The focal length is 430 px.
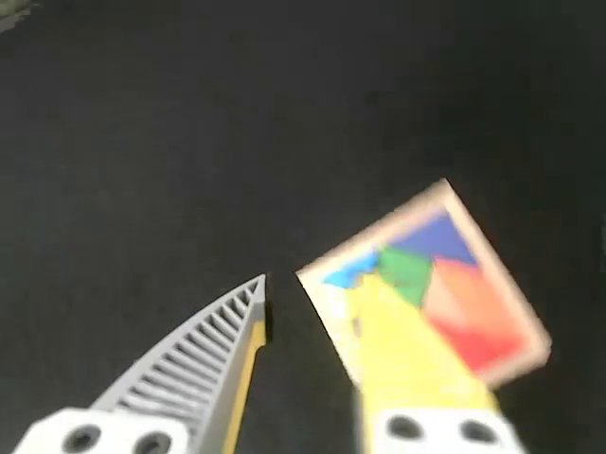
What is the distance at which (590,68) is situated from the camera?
11.90 inches

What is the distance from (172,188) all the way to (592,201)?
29.9cm

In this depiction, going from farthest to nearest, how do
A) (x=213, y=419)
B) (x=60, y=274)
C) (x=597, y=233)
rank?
1. (x=60, y=274)
2. (x=597, y=233)
3. (x=213, y=419)

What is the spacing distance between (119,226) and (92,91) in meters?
0.114

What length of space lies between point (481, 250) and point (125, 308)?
0.853 feet

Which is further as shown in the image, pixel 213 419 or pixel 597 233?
pixel 597 233

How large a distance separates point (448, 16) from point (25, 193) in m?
0.354

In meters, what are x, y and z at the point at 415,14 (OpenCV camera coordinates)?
(0.091, -0.153, 0.320)

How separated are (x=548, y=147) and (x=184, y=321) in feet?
0.943

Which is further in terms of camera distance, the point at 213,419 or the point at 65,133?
the point at 65,133

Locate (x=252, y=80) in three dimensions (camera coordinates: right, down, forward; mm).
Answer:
(-31, -109, 334)

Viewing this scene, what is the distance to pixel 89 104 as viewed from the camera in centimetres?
34.9

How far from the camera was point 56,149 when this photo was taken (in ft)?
1.142

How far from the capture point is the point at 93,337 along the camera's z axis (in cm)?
32.5

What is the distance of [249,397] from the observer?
0.305m

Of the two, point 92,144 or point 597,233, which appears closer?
point 597,233

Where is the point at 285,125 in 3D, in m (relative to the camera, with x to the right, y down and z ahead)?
(-0.006, -0.073, 0.327)

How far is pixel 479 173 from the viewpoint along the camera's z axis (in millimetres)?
305

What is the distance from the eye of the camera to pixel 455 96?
312 millimetres

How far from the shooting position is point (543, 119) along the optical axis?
303 mm

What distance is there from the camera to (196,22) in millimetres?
345

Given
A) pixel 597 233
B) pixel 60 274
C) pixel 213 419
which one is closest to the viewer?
pixel 213 419

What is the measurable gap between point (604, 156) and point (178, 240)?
12.13 inches
